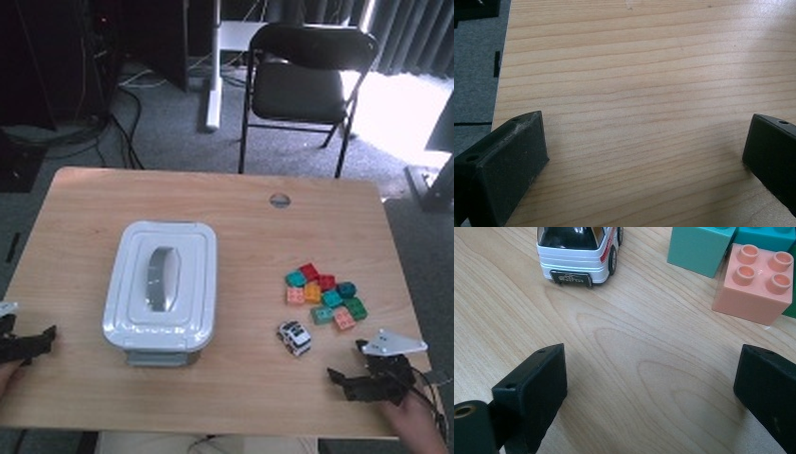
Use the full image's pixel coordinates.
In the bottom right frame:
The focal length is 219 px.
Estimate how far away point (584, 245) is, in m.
0.111
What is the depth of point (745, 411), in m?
0.096
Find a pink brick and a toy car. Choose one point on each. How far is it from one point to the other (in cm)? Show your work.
Pink brick: at (755, 284), depth ~ 10.7 cm
Toy car: at (577, 252), depth ~ 11.1 cm
Difference in the image plane ~ 9.0 cm
Depth difference = 11.1 - 10.7 = 0.4 cm
Distance = sqrt(difference in the image plane**2 + depth difference**2) = sqrt(9.0**2 + 0.4**2) = 9.0 cm
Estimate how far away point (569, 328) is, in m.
0.119
